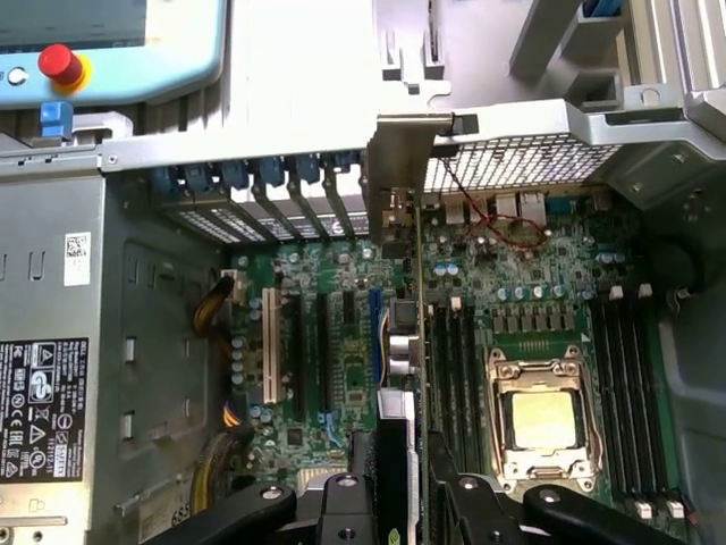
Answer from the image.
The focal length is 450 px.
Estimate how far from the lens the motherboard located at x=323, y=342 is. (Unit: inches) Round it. 13 in
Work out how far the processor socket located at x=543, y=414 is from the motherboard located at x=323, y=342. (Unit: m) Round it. 0.17 m
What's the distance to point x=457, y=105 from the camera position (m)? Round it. 0.38 m
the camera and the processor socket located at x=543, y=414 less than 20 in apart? Yep
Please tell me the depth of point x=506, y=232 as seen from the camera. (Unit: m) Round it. 0.35 m
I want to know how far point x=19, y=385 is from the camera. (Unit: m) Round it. 0.21 m
